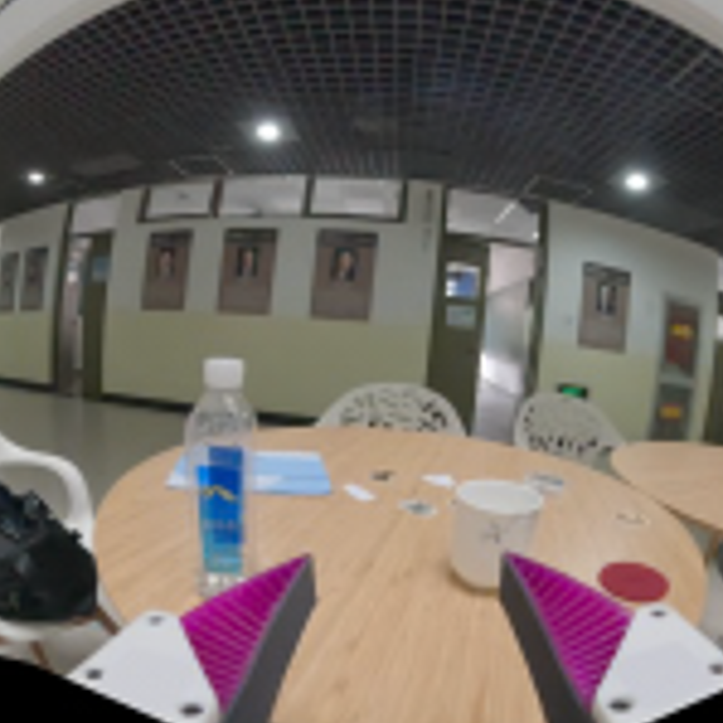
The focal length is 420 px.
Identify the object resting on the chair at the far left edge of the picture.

It is a black bag.

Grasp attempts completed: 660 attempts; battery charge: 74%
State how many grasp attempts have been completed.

660 attempts

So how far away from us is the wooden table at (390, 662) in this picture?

The wooden table at (390, 662) is at a depth of 0.9 ft.

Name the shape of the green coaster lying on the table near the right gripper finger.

It's round, but red, not green.

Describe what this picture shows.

A gripper with two magenta-padded fingers faces a round wooden table holding a bottle, a cup and some small flat items, in a room with portraits on the walls and a dark grid ceiling.

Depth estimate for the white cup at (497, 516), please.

The white cup at (497, 516) sits 1.2 ft from the camera.

